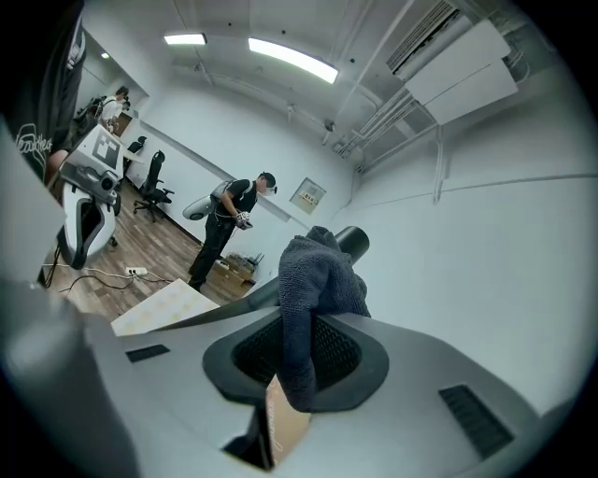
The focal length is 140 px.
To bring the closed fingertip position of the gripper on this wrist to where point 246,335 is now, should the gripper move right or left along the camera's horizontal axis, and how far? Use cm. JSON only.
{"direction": "left", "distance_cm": 2.0}

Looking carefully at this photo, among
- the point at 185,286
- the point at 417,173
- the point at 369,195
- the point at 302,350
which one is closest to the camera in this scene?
the point at 302,350

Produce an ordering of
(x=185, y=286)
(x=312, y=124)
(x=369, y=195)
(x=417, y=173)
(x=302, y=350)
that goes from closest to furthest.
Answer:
(x=302, y=350) < (x=185, y=286) < (x=417, y=173) < (x=369, y=195) < (x=312, y=124)

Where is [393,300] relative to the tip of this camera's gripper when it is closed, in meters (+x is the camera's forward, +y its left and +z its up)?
(0.668, -0.637, -0.360)

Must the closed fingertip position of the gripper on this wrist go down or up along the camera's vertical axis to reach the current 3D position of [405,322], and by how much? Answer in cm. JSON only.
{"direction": "down", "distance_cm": 42.9}

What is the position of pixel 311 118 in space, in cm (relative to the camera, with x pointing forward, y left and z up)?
(202.1, -24.7, 207.0)

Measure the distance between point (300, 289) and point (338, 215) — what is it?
104.24 inches

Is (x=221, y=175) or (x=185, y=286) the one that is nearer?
(x=185, y=286)

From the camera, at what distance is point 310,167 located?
2.528 metres

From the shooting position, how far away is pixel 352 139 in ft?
6.704

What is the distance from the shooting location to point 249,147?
235.4cm

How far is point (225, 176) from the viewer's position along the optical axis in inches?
94.32

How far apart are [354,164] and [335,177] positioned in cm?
52.5

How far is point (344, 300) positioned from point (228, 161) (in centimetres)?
301.1

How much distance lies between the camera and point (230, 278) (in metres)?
2.187

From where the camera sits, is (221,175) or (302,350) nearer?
(302,350)

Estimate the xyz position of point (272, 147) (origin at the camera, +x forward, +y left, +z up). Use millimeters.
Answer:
(2406, 475, 1697)

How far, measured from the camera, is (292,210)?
257.5cm

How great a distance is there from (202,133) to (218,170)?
98.7 centimetres

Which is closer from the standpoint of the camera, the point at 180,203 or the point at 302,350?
the point at 302,350

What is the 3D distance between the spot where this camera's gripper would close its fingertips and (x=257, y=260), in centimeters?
264.1

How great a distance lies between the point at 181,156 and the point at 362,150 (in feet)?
11.674

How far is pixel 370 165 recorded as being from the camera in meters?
2.278

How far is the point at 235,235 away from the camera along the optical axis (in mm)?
2516

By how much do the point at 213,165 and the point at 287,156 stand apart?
57.00 inches

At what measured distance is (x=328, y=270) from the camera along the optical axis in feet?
0.326

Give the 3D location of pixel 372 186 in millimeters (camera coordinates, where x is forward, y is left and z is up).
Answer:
(2047, -1206, 820)
